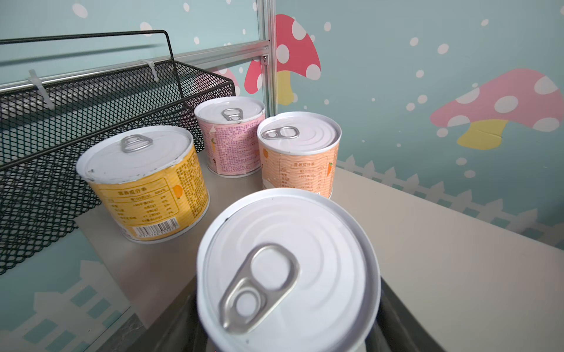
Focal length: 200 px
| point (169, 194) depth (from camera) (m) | 0.143 |
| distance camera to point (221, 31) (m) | 0.466 |
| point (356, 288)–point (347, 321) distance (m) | 0.012 |
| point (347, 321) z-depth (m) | 0.067 |
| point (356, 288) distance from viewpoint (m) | 0.075 |
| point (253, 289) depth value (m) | 0.073 |
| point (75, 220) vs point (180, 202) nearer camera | point (180, 202) |
